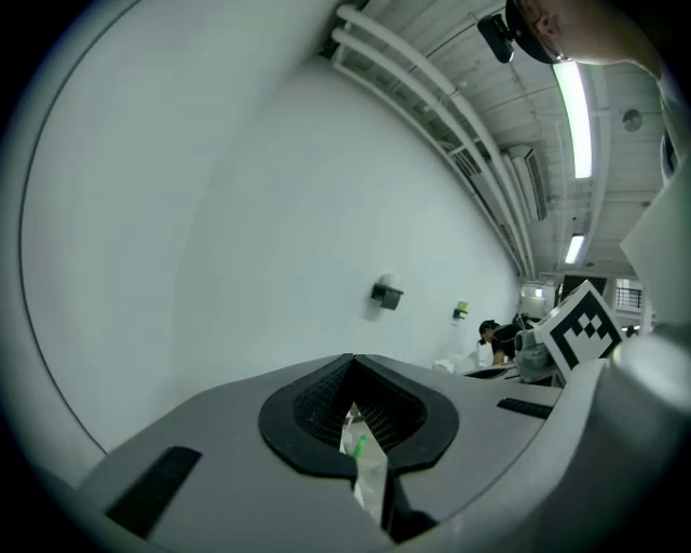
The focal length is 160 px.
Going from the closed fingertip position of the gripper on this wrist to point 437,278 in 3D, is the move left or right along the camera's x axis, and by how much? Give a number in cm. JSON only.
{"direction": "right", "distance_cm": 78.4}

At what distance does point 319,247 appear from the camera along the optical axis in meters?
0.854

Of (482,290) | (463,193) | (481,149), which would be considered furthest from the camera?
(482,290)

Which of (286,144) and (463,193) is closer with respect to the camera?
(286,144)

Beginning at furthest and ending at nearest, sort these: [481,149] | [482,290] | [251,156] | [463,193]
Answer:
1. [482,290]
2. [463,193]
3. [481,149]
4. [251,156]

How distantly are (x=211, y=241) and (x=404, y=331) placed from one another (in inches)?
53.38

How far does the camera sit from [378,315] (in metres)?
1.072

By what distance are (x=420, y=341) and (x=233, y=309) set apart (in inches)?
55.42

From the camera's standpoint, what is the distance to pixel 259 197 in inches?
27.20

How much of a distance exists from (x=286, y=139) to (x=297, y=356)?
121.0 cm

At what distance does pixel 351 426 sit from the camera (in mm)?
965

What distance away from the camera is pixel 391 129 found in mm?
1014

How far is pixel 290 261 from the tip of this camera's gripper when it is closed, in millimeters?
756

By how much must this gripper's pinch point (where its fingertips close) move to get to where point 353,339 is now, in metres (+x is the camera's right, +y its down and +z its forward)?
(0.019, 0.355, 0.884)

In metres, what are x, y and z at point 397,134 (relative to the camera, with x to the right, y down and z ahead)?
(0.393, -1.146, 1.047)

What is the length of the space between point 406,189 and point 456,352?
193.0cm

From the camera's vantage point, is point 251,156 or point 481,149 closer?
point 251,156

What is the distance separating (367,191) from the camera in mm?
963

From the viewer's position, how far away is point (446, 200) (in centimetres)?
136.7

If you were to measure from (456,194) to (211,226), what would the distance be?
207.3 centimetres

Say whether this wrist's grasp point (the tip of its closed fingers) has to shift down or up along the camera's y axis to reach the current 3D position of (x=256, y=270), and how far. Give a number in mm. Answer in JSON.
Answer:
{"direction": "up", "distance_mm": 77}

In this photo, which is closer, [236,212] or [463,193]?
[236,212]

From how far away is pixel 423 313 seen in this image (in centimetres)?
129.7

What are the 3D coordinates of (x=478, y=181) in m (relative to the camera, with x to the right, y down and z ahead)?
(1.536, -1.113, 1.471)

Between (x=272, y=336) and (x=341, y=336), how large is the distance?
1.313ft

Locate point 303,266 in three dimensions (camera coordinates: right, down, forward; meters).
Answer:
(-0.235, -0.048, 0.826)

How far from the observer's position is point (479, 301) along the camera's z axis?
1886mm
